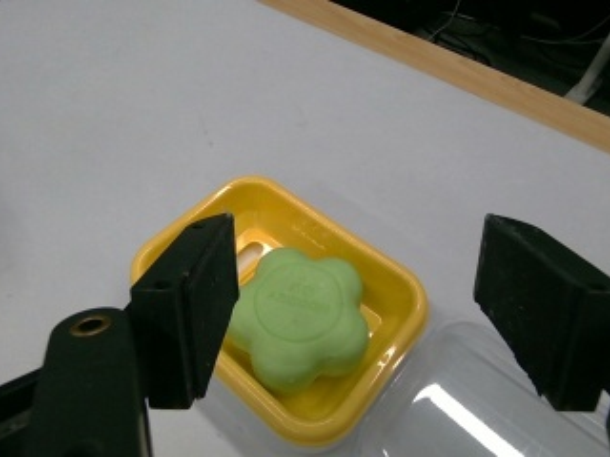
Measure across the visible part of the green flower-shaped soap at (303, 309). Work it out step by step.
Physical size: about 5.7 cm
Endpoints: (285, 393), (315, 261)
Size in pixels = sqrt((315 - 285)^2 + (393 - 261)^2) = 135 px
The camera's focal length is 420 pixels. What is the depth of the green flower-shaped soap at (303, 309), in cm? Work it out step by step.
Distance from the camera = focal length * physical size / size in pixels = 420 * 5.7 / 135 = 17.7 cm
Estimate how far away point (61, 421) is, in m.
0.05
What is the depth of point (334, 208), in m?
0.27
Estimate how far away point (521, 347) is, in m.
0.08
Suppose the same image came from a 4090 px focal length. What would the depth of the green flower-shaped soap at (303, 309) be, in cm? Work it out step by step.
Distance from the camera = focal length * physical size / size in pixels = 4090 * 5.7 / 135 = 172.7 cm
